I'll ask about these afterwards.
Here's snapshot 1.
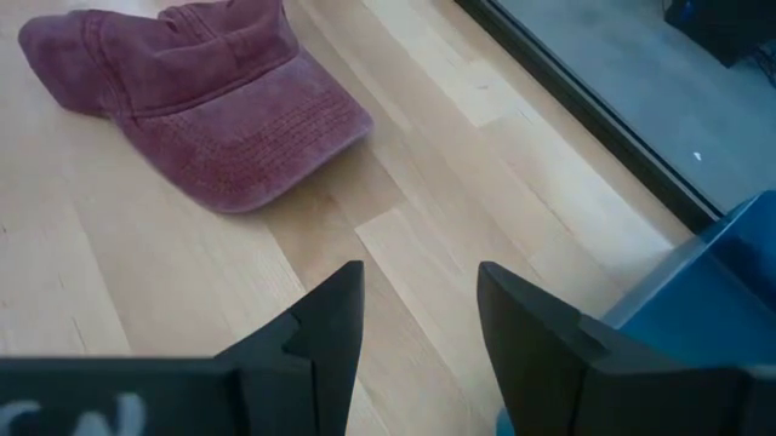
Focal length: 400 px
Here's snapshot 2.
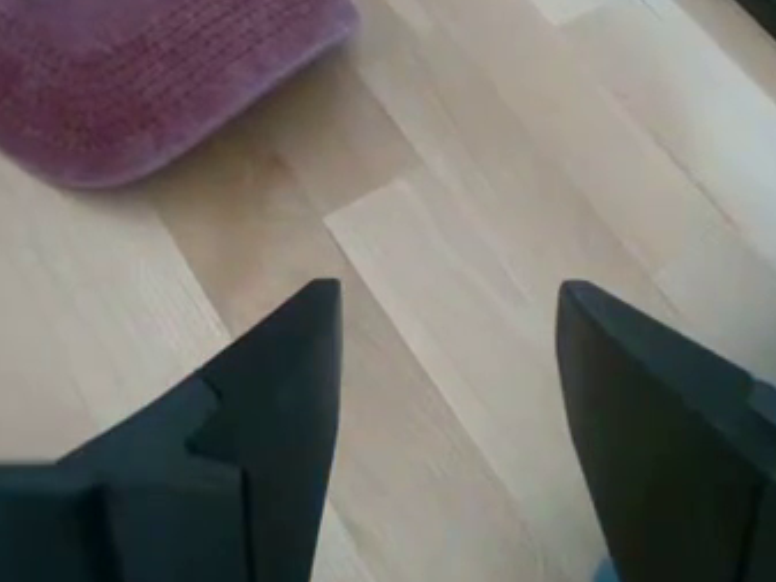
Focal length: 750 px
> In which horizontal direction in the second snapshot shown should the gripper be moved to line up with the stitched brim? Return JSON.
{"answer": "left"}
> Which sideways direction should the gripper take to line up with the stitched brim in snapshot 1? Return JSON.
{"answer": "left"}
